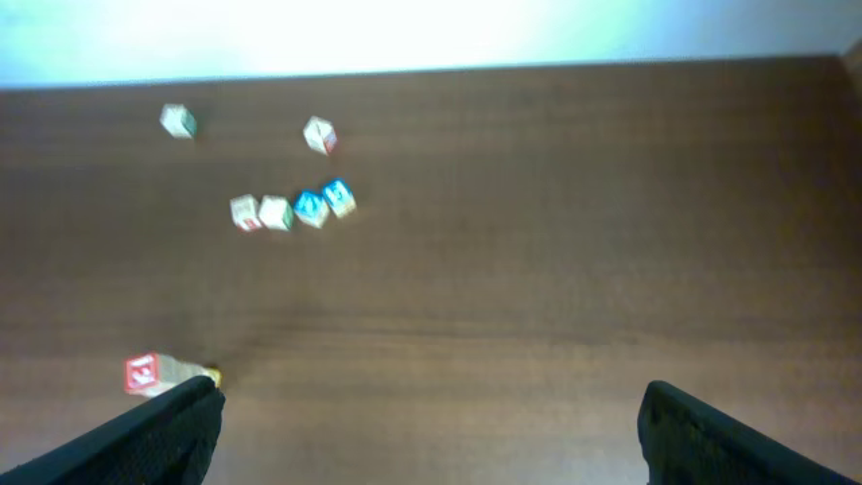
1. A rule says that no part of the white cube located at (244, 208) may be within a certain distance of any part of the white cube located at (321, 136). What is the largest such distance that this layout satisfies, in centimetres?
10.9
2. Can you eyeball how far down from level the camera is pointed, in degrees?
67
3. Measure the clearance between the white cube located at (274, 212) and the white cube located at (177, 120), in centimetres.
18.5
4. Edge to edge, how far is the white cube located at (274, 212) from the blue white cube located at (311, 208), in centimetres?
0.9
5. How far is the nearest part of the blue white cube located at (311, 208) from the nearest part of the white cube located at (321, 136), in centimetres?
8.2
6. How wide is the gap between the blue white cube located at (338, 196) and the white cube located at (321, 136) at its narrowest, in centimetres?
6.8
